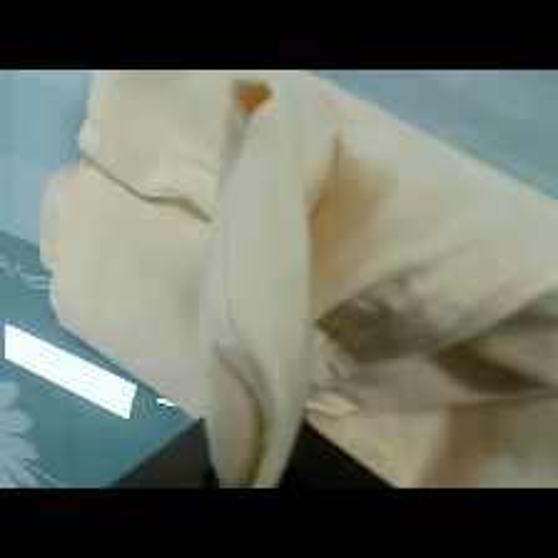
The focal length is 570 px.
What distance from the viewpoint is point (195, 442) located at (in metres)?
0.158
